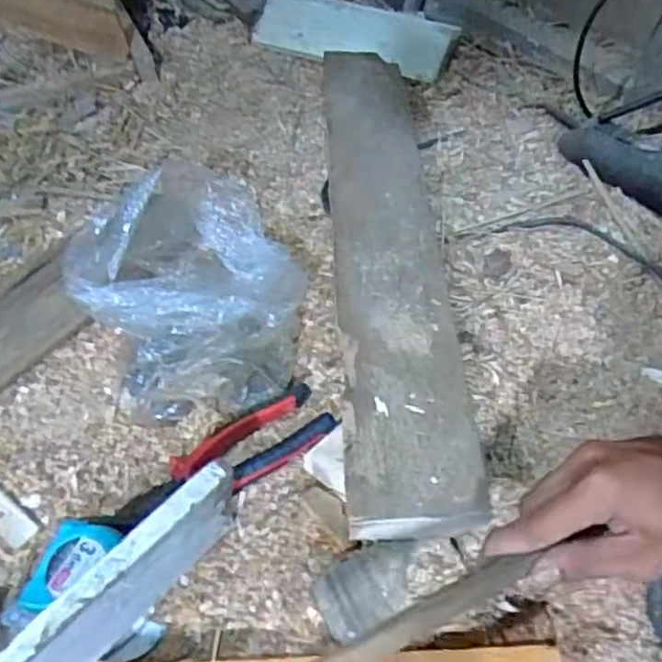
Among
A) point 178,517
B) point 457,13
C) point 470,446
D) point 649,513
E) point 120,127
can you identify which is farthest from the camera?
point 457,13

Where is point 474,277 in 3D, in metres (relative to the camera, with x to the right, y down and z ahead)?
(0.131, -0.049, 0.622)

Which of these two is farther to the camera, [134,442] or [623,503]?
[134,442]

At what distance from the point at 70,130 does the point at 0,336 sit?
0.922ft

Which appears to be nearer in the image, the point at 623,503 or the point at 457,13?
the point at 623,503

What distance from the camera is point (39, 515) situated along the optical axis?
52.2cm

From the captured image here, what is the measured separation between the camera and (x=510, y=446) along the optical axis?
0.533 metres

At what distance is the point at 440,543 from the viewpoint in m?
0.471

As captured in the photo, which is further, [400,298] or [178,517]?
[400,298]

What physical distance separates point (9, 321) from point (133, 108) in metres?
0.321

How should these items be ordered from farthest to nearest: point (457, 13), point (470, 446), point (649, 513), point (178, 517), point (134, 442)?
point (457, 13) → point (134, 442) → point (470, 446) → point (178, 517) → point (649, 513)

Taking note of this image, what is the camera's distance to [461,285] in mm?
620

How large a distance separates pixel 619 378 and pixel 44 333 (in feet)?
1.551

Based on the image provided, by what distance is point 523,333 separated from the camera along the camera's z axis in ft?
1.912

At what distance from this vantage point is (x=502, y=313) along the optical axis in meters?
0.595

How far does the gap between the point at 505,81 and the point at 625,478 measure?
58.7cm

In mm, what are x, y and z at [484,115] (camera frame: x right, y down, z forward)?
(174, -243, 766)

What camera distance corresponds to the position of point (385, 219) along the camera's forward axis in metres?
0.643

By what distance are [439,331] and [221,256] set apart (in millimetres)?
199

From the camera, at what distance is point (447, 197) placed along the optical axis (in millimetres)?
703

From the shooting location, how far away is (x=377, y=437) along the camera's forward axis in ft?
1.627

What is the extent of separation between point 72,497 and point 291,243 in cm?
28.9

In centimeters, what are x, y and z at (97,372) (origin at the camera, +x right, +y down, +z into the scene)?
(-19.0, 3.4, 59.4)
